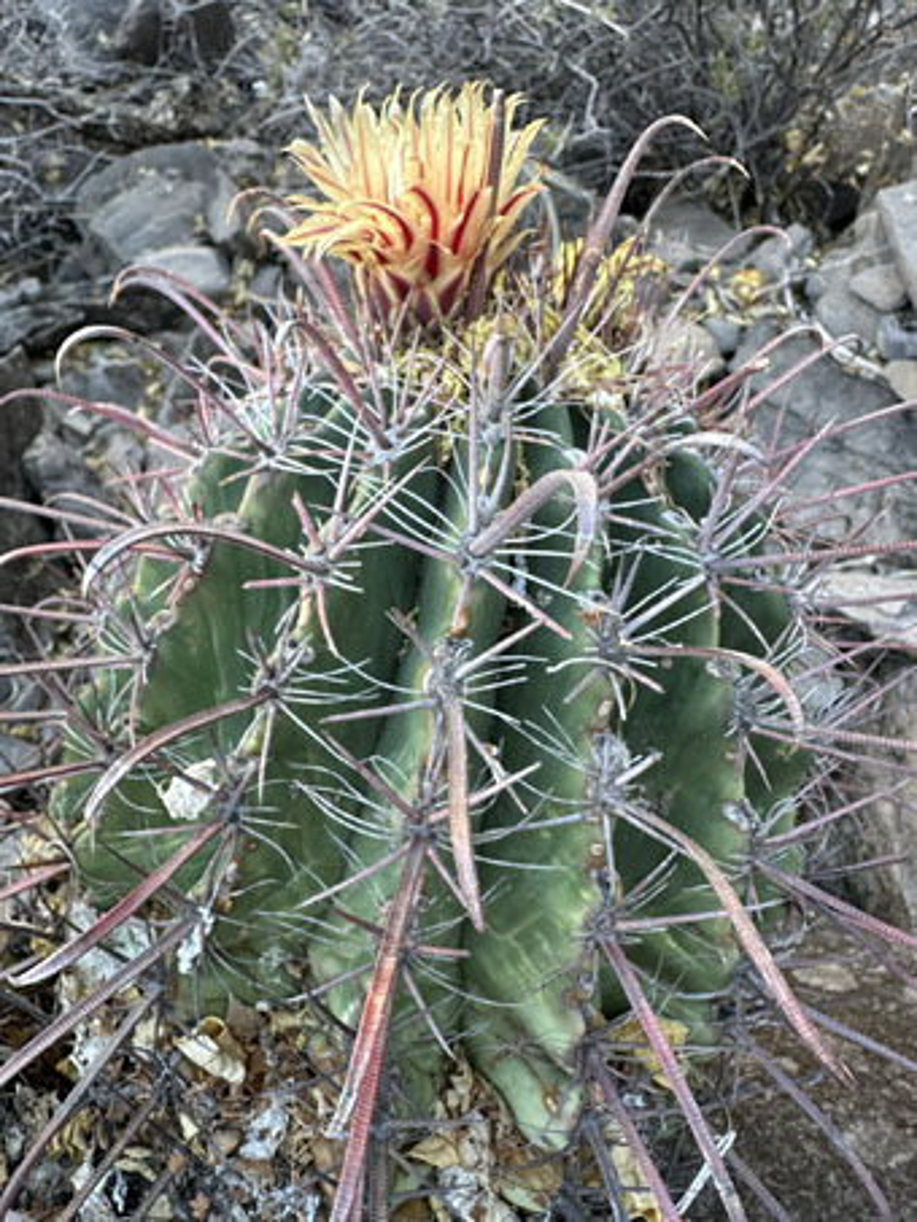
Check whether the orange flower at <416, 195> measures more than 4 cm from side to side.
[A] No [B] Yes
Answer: [B]
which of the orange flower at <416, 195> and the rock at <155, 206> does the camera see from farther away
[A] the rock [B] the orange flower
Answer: [A]
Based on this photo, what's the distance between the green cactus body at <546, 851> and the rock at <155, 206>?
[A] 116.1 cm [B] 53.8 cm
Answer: [B]
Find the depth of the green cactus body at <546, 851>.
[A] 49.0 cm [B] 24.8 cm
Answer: [A]
